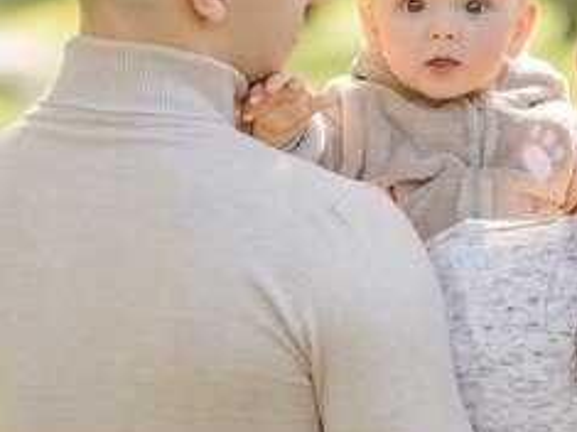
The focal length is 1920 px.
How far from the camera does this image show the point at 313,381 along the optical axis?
199 centimetres

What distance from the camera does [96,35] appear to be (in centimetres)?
213

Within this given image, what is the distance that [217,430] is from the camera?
2.02m

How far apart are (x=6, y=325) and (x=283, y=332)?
0.33 metres

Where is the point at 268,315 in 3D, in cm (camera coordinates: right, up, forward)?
(-2, -10, 196)

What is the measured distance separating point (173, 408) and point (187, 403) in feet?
0.06

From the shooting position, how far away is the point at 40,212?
2082mm

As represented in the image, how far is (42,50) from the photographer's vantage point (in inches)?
1049

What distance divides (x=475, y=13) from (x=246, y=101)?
65cm

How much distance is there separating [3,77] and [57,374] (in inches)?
805

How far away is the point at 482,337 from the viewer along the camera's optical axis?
212 cm

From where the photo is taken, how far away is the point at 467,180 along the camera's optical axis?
8.82ft

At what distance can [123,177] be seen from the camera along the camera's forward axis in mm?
2044

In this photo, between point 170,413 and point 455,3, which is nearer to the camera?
point 170,413

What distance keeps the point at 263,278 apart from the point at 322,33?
2412 centimetres

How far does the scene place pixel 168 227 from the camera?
200cm

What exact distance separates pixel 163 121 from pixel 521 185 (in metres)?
0.78

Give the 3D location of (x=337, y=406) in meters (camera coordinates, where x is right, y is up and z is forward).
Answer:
(0.05, -0.20, 1.98)

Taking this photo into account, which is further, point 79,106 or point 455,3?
point 455,3

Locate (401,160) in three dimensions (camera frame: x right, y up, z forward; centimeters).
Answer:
(16, 8, 273)
